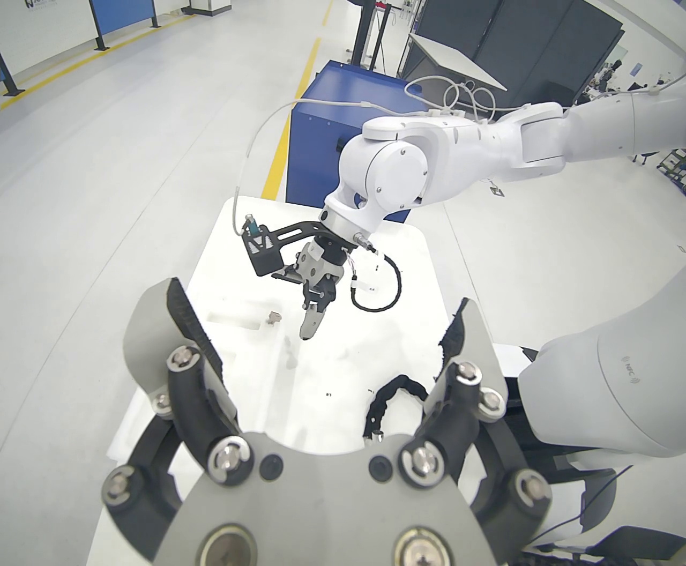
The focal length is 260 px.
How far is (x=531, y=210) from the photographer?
7.759 feet

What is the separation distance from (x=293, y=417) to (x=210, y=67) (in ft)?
12.438

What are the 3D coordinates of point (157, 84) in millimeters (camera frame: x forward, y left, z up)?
(2347, 1666, 1981)

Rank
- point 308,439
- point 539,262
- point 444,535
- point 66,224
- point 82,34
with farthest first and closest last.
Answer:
point 82,34 → point 539,262 → point 66,224 → point 308,439 → point 444,535

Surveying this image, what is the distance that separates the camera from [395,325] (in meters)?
0.581

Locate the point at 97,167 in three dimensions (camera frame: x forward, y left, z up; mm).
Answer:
(1577, 1509, 787)

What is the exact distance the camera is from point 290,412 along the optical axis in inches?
17.12

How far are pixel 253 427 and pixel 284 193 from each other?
5.358 ft

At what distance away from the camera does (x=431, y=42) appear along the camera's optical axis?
255.5 centimetres

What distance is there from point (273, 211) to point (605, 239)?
3354 millimetres

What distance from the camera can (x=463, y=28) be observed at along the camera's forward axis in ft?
9.369

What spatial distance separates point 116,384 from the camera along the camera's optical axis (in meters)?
0.947

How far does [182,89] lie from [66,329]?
250.9 cm

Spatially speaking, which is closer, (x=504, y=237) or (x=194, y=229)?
(x=194, y=229)

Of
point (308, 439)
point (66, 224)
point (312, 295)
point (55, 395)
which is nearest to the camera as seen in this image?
point (312, 295)

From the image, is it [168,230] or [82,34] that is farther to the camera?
[82,34]

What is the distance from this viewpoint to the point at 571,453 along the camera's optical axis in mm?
452

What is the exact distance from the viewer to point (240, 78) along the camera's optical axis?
2.701 meters

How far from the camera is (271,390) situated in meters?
0.450

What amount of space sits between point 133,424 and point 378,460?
466 mm

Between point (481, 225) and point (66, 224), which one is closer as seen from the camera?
point (66, 224)

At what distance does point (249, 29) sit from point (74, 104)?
341.5 centimetres

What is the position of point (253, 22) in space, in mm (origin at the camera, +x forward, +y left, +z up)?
(4225, 1323, 4708)
